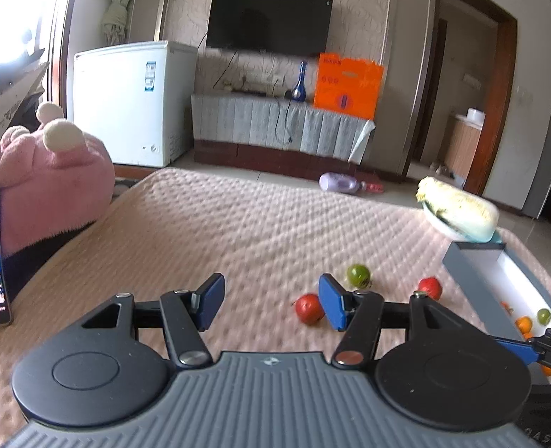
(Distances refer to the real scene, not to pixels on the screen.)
The direct distance between pixel (302, 338) and pixel (125, 179) works out to 0.450 m.
The depth of pixel (334, 226) is 0.426 m.
The distance from the camera to pixel (199, 107) comes out to 1.637 m.
Between pixel (199, 107) and pixel (154, 188), the distance is 1.432 m.
For pixel (125, 179) versus pixel (323, 88), closer to the camera is pixel (125, 179).
Of pixel (154, 188) and pixel (200, 52), the lower depth value goes to pixel (154, 188).
The range from the camera to pixel (302, 338) is 0.236 m.
The Euclidean distance from pixel (334, 226) to pixel (200, 52) measures 2.066 m.
